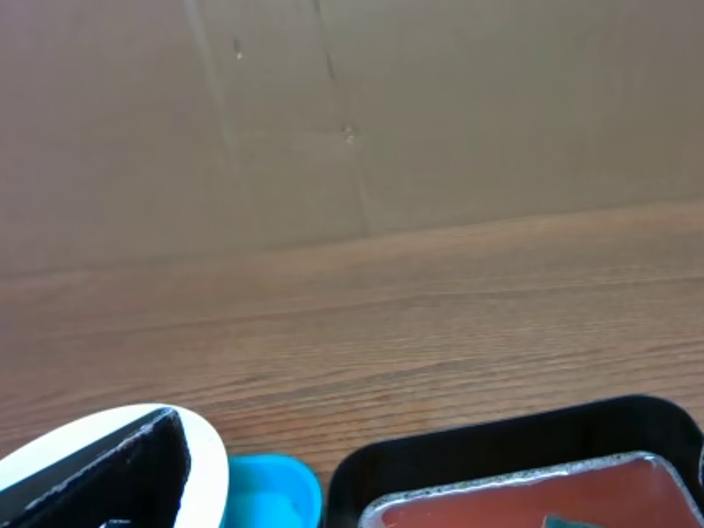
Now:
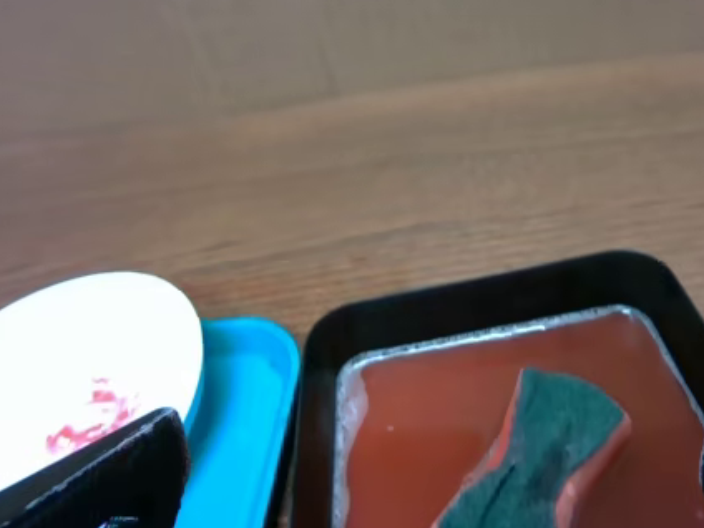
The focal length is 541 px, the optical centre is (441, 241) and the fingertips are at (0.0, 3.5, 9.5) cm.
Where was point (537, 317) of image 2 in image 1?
[560, 463]
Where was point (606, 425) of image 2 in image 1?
out of view
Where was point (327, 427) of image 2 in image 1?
out of view
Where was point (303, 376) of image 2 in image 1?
[325, 518]
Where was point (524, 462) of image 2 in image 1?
out of view
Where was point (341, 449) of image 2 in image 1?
out of view
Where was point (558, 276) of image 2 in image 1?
[580, 420]
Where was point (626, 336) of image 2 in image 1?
[651, 484]
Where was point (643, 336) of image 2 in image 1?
[668, 485]
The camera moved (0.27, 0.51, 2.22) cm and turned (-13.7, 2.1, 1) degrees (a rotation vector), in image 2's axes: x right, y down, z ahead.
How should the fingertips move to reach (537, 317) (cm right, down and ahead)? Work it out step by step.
In image 1: (560, 463)
Lens distortion: small
Without the rotation = (560, 463) rotated by (13.7, -2.1, -1) degrees = (535, 320)
Shift in y = 320 − 317 = 3 px, too small to triangulate
Depth ≈ 30.2 cm
Right of the camera = (x − centre x) × depth / focal length = (537 − 441) × 30.2 / 541 = 5.4 cm
Down from the camera = (y − centre y) × depth / focal length = (317 − 241) × 30.2 / 541 = 4.2 cm
From the fingertips = (right, down, depth) − fingertips = (5.4, 4.2, 30.2) − (0.0, 3.5, 9.5) = (5.4, 0.7, 20.7) cm
Would closing now pinch that exact spot? no
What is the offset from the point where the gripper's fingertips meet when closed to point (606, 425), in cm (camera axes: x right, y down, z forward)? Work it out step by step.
In image 1: out of view, so can't triangulate
Depth ≈ 23.2 cm
Right of the camera = (x − centre x) × depth / focal length = (606 − 441) × 23.2 / 541 = 7.1 cm
Down from the camera = (y − centre y) × depth / focal length = (425 − 241) × 23.2 / 541 = 7.9 cm
From the fingertips = (right, down, depth) − fingertips = (7.1, 7.9, 23.2) − (0.0, 3.5, 9.5) = (7.1, 4.4, 13.7) cm
Would closing now pinch that exact spot? no
